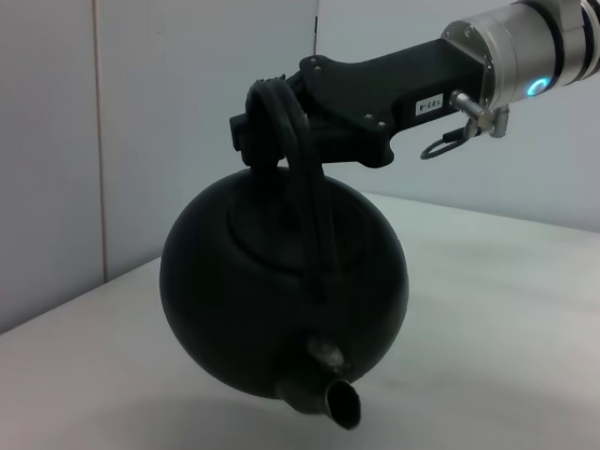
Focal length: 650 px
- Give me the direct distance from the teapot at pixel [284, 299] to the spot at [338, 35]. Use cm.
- It comes to 61.8 centimeters.
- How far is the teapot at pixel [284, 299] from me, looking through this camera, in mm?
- 291 millimeters, roughly.
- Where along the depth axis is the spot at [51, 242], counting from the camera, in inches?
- The camera is 20.0 inches from the spot at [51, 242].
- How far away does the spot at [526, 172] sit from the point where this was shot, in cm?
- 80.0 centimeters from the camera.
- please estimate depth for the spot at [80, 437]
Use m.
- Roughly 0.370 meters from the viewpoint.
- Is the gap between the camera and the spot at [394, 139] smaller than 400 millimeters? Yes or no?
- no
